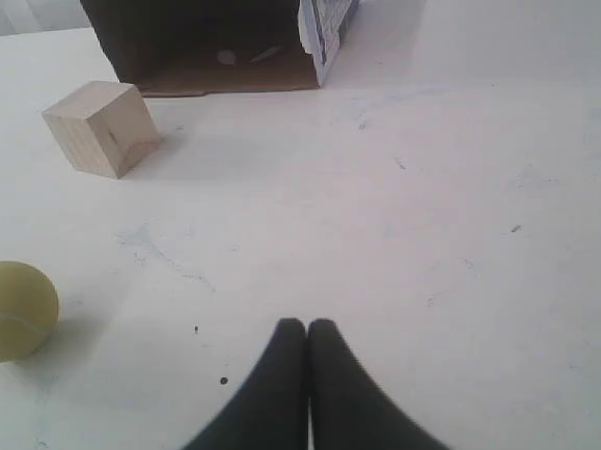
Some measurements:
Input: Please report the distance between the lens and the pale wooden cube.
[a] 24 cm
[b] 44 cm
Output: [b]
Input: Could you tell me the width of the pale wooden cube?
[a] 6 cm
[b] 9 cm
Output: [b]
Input: Estimate how far from the lens the yellow tennis ball is.
[a] 28 cm
[b] 19 cm
Output: [a]
Input: How far is the open cardboard box near x=212, y=38 away from the yellow tennis ball near x=8, y=312?
[a] 34 cm
[b] 49 cm
Output: [b]
